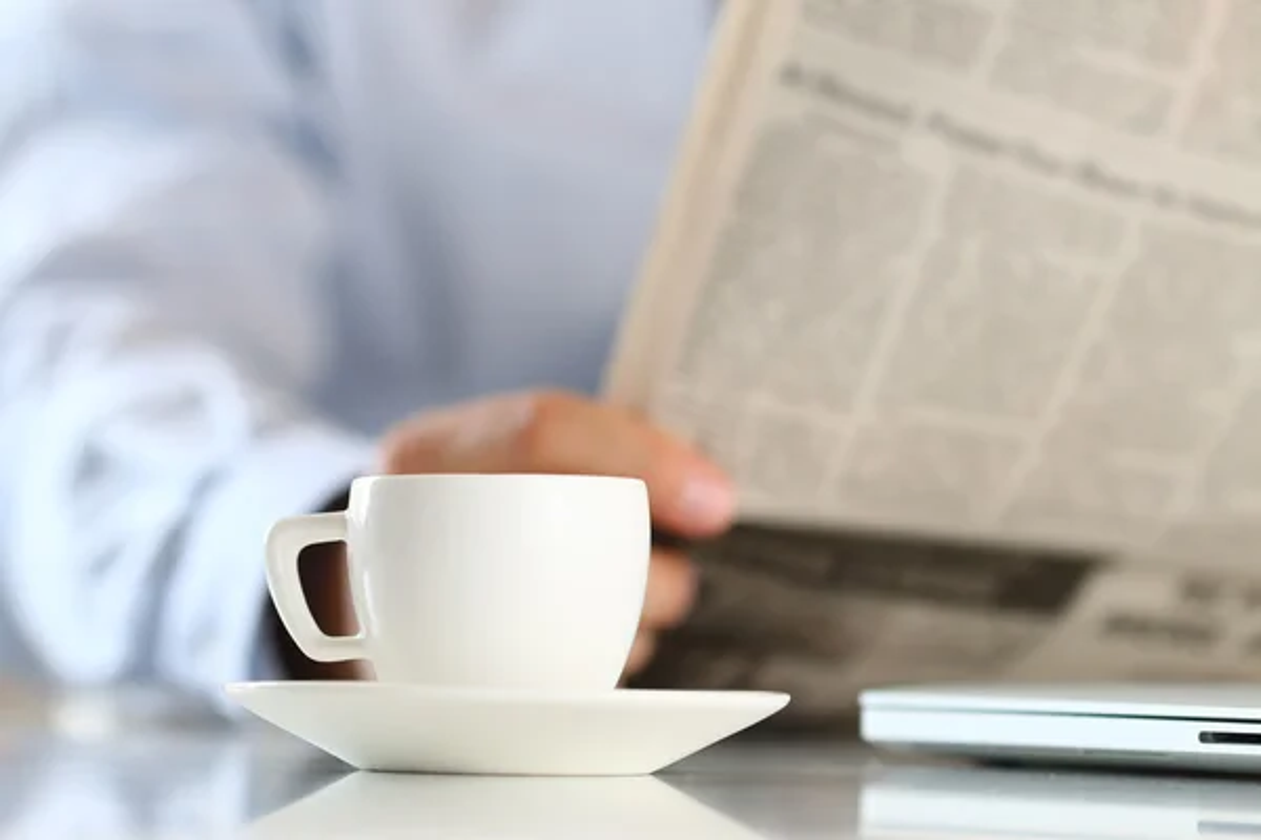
- distance camera to the white saucer: 60.9 centimetres.
- camera range to the cup handle: 69.1 centimetres.
- distance camera to the cup rim: 64.5 centimetres.
- point 419,526 depth value: 64.9 centimetres.
- depth of point 1213,513: 102.4 centimetres.
- estimated depth of point 917,622: 103.0 centimetres.
- sensor-to-point 1032,82 distance: 91.4 centimetres.
